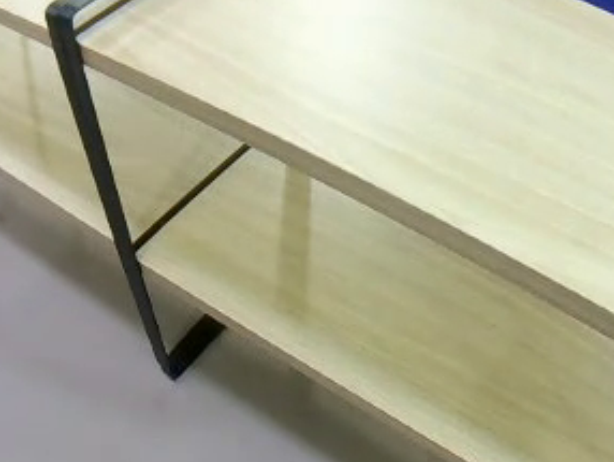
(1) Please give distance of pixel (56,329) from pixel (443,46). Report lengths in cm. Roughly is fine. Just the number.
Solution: 46
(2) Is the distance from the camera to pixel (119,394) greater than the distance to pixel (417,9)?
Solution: Yes
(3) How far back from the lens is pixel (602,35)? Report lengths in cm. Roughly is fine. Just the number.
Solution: 40
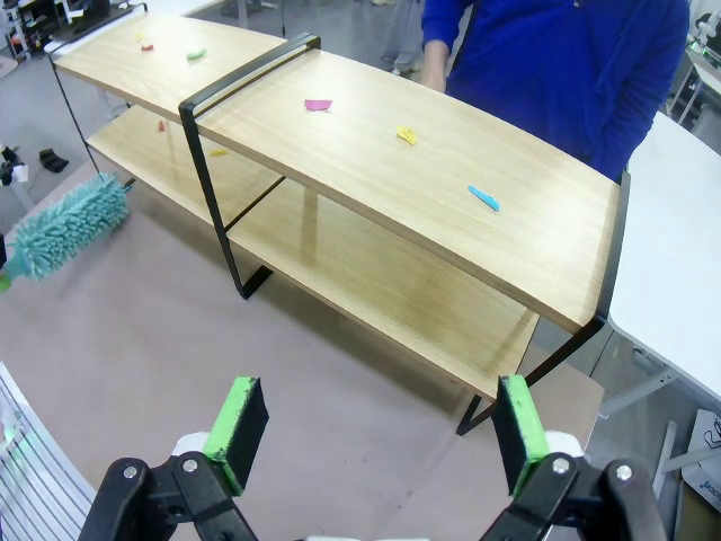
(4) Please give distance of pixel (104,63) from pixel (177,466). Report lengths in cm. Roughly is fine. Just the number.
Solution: 60
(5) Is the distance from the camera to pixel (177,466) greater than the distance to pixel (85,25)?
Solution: No
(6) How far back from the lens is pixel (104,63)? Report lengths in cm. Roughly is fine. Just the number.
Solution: 44
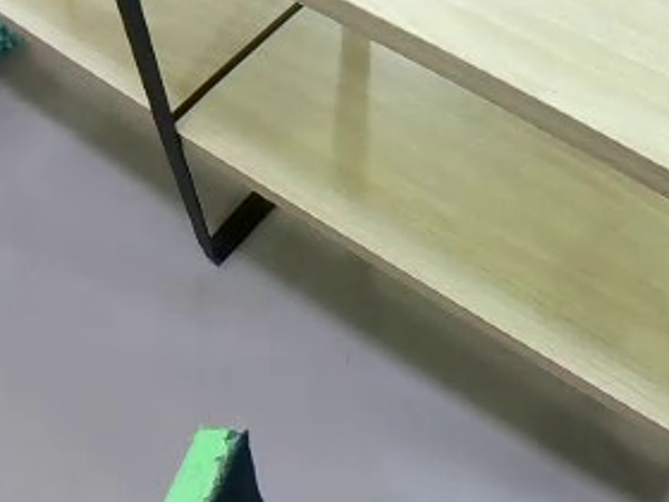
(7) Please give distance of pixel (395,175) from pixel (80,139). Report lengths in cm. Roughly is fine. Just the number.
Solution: 36
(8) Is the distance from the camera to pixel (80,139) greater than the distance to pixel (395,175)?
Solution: Yes
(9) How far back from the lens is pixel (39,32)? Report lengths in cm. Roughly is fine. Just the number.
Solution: 59
